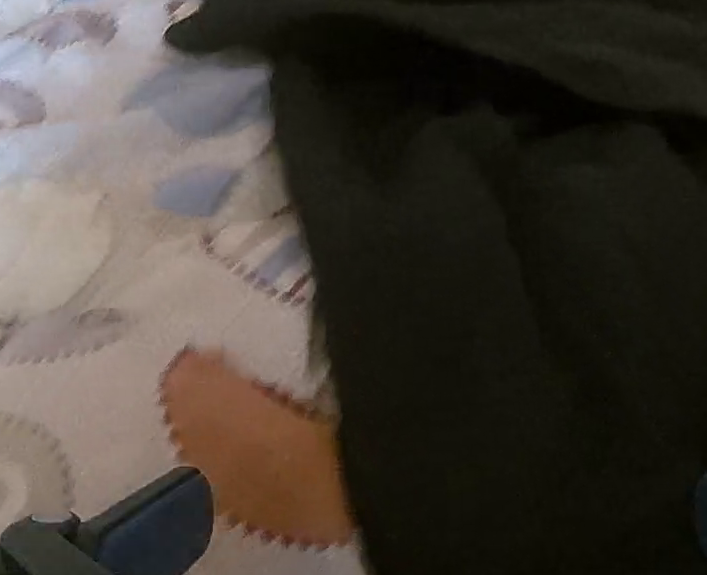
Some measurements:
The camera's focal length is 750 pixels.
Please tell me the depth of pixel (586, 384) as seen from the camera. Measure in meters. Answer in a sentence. By my estimate, pixel (586, 384) is 0.188 m from the camera.
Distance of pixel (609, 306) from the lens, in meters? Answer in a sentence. Pixel (609, 306) appears at a camera distance of 0.203 m.
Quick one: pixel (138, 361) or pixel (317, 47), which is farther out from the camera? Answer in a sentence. In this photo, of pixel (317, 47) and pixel (138, 361), the more distant one is pixel (317, 47).
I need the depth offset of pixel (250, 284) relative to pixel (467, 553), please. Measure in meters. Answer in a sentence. Relative to pixel (467, 553), pixel (250, 284) is further back by 0.055 m.
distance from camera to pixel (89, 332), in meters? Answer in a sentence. The camera sees pixel (89, 332) at a depth of 0.204 m.
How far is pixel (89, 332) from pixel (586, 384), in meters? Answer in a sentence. Going straight from pixel (89, 332) to pixel (586, 384) covers 0.137 m.
